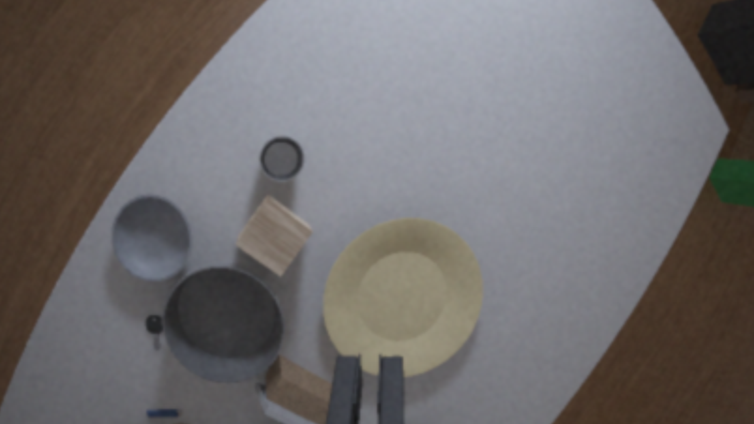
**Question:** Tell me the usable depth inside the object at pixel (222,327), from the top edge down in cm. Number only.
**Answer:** 4.7

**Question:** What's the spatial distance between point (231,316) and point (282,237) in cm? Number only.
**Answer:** 12.5

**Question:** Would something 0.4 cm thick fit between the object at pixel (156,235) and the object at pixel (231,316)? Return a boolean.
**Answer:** true

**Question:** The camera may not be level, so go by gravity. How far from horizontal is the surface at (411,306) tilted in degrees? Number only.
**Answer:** 0

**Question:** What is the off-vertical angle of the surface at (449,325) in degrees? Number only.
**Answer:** 68

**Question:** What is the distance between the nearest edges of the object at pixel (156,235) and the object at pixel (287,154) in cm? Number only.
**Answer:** 9.5

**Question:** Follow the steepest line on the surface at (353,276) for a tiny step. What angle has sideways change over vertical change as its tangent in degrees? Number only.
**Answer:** 69

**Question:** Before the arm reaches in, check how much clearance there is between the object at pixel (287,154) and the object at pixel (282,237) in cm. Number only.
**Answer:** 1.8

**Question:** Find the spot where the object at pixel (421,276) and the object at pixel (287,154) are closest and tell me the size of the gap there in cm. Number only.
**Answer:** 9.4

